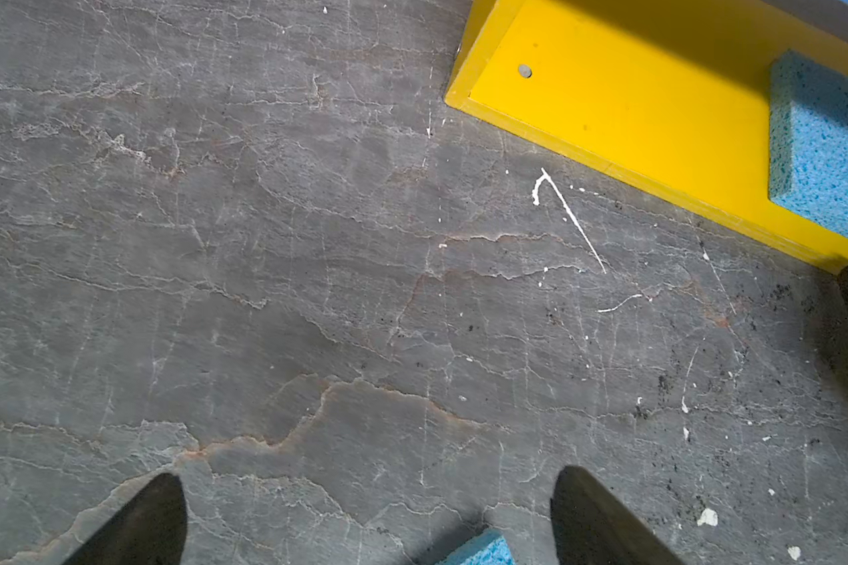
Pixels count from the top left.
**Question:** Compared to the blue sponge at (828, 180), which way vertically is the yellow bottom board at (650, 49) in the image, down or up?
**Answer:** up

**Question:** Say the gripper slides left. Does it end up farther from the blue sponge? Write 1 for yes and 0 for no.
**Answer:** 1

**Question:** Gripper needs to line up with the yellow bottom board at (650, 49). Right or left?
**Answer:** right

